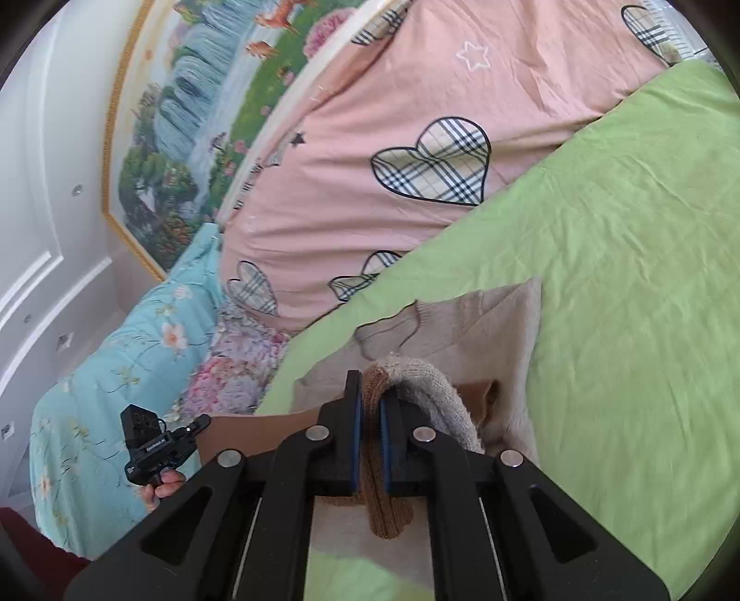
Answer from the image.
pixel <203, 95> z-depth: 63.6 cm
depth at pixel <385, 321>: 48.0 cm
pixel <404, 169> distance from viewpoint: 45.2 cm
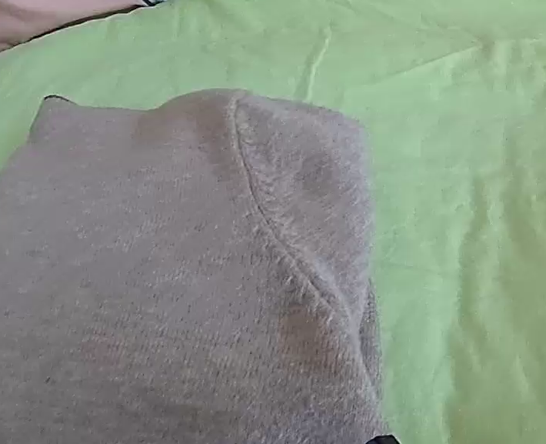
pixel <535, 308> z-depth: 20.4 cm
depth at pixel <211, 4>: 45.7 cm
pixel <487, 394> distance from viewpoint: 18.0 cm
